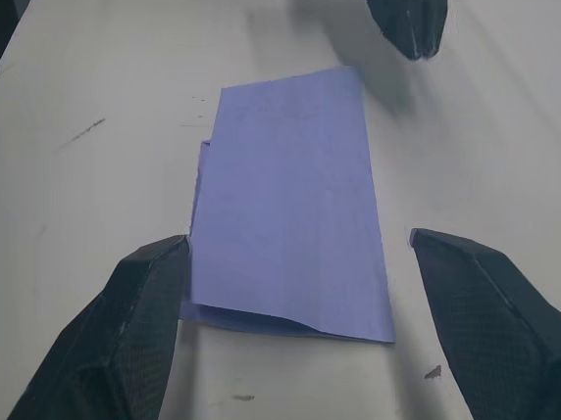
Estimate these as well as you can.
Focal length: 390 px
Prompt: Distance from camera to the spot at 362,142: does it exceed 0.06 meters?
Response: yes

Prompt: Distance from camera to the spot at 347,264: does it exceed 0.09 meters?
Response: yes

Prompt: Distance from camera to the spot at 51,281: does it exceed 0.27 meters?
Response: no

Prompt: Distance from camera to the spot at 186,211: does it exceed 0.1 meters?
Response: yes

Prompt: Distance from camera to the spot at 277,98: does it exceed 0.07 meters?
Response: yes

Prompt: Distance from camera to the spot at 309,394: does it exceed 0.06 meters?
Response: yes

